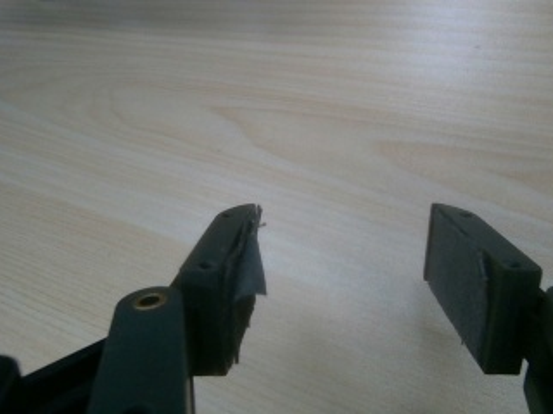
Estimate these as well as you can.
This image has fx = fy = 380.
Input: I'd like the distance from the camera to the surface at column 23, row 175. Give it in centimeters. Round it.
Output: 21
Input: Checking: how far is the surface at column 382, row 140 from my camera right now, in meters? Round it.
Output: 0.15
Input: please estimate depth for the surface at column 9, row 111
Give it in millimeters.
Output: 237
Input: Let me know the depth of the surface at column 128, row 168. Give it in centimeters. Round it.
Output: 19
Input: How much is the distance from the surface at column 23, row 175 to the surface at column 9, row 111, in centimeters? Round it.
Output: 6
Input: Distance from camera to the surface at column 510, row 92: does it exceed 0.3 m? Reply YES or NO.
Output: NO
